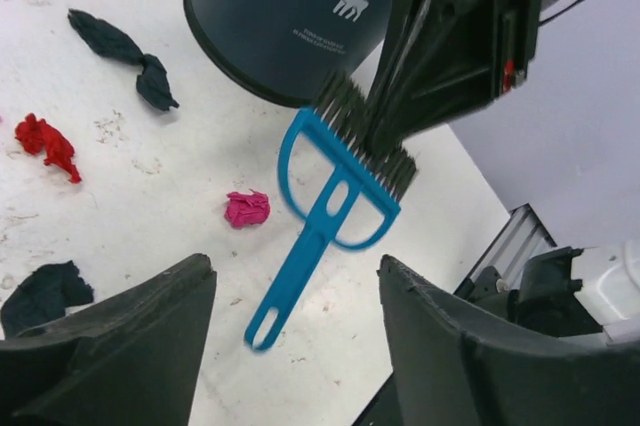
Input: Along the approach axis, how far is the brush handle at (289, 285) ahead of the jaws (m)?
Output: Still 0.026 meters.
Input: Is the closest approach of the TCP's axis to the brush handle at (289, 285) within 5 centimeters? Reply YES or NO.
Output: NO
